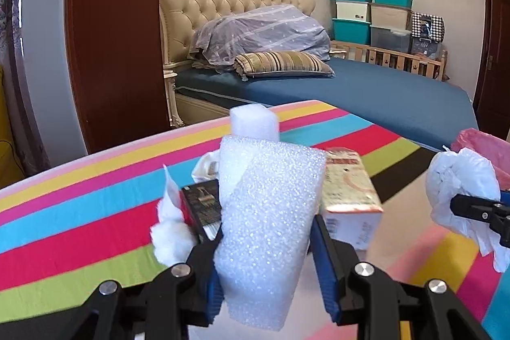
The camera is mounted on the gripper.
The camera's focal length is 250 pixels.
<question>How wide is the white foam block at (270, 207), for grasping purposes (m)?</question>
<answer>I'd say 0.035 m.</answer>
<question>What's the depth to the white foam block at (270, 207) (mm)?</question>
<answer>Roughly 100 mm.</answer>
